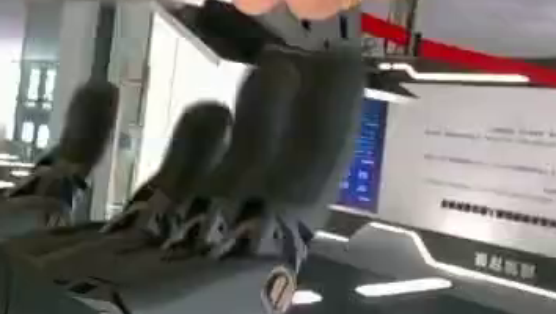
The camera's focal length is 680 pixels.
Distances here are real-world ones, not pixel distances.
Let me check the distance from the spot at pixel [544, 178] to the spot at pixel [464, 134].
3.3 feet

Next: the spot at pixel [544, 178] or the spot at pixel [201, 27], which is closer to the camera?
the spot at pixel [201, 27]

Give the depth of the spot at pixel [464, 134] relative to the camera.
25.6 feet

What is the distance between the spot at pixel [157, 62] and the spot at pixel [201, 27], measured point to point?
7.3 feet

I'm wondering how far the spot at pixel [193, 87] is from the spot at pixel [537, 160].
15.9 feet

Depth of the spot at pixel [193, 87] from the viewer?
11.4 feet

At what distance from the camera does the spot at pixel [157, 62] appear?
10.9 feet

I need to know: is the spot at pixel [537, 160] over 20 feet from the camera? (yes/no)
yes

